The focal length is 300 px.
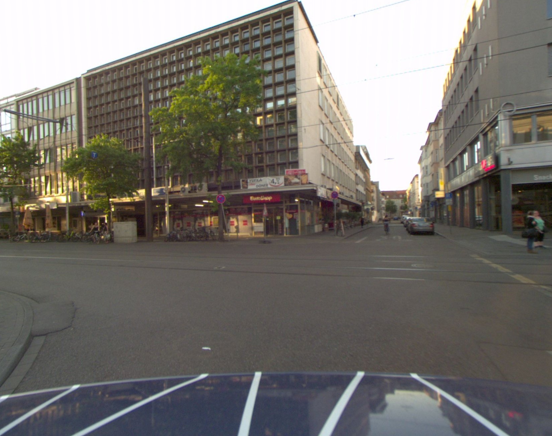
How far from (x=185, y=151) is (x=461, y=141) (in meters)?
25.8

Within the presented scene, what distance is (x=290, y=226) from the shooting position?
80.0 feet

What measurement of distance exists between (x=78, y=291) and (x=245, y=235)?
17859 millimetres

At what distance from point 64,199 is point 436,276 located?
37127 millimetres

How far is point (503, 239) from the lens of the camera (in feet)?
58.8

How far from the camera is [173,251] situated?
17000 millimetres

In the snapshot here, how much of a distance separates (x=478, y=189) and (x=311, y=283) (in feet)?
76.0

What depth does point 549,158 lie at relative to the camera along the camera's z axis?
17845 millimetres

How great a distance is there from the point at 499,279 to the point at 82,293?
10546 millimetres

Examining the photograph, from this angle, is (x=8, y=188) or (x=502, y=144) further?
(x=8, y=188)

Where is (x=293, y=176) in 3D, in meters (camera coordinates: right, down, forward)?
(1.16, -3.03, 22.16)

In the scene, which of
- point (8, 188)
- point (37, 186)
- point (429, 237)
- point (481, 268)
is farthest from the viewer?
point (37, 186)

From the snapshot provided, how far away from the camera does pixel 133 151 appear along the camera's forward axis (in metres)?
28.9

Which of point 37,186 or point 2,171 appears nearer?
point 2,171

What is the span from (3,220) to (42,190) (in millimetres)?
9135

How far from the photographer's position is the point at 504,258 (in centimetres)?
1123

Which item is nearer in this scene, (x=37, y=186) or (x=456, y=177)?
(x=456, y=177)

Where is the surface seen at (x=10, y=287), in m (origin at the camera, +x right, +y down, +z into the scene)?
(-7.85, 2.03, 8.45)

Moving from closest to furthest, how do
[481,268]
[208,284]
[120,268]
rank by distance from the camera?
1. [208,284]
2. [481,268]
3. [120,268]

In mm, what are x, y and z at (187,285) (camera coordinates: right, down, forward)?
(-2395, 1802, 7932)

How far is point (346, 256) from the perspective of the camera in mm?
13304

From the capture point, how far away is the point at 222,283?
821 cm

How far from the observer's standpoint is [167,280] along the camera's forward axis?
28.4 ft
